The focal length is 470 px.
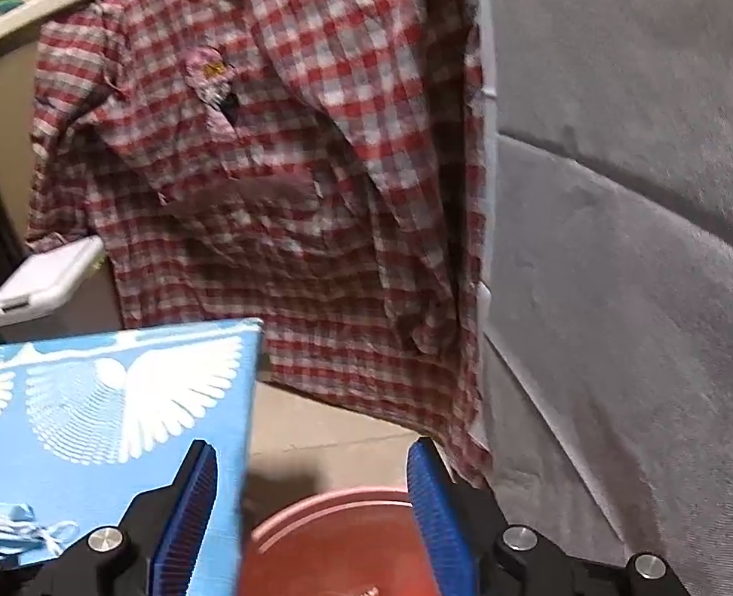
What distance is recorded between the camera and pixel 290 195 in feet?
2.00

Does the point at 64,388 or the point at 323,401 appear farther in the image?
the point at 323,401

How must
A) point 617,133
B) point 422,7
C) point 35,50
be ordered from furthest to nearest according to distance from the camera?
point 35,50 → point 422,7 → point 617,133

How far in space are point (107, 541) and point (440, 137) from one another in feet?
1.41

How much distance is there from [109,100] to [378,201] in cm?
51.0

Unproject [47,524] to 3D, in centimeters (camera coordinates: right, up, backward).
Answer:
(-26.2, -18.6, -28.3)

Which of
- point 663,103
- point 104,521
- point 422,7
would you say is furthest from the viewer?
point 422,7

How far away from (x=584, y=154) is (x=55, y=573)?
29.0cm

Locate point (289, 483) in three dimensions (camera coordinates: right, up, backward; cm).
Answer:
(-11.9, -29.5, -69.2)

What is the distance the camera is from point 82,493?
316 millimetres

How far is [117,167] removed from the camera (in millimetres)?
725

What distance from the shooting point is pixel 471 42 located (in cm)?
38.1

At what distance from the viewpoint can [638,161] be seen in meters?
0.19

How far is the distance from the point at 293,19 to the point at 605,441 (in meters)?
0.49

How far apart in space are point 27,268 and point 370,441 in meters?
0.71

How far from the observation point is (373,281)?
26.16 inches

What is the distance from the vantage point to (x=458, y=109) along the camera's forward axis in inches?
17.02

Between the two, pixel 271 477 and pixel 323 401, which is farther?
pixel 323 401

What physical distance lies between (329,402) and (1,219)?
75.9 cm

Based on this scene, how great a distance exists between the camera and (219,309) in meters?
0.84

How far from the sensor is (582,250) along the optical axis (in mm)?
261

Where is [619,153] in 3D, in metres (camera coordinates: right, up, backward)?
(0.132, 0.076, -0.206)

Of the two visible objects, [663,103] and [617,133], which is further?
[617,133]
